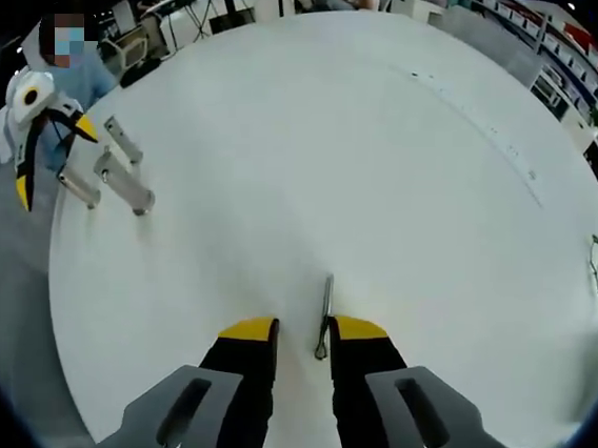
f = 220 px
The actual distance between the loose cotter pin located at x=323, y=316 and pixel x=221, y=326 is close to 6.5 centimetres.
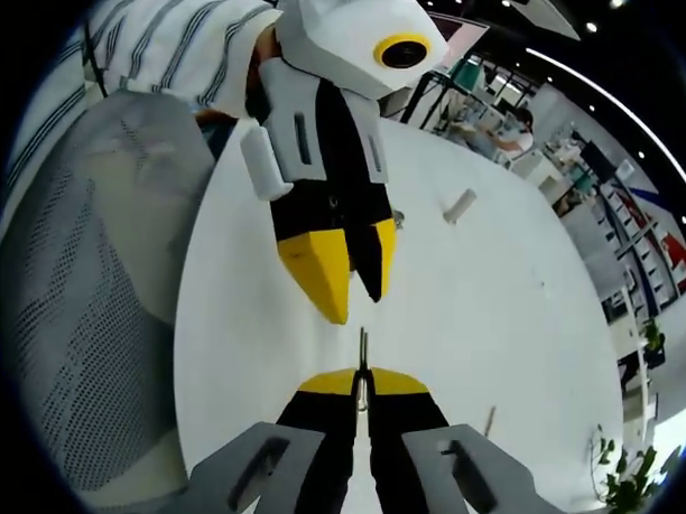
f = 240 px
The actual distance between pixel x=480, y=428 and pixel x=160, y=304 is close to 35.0 centimetres.
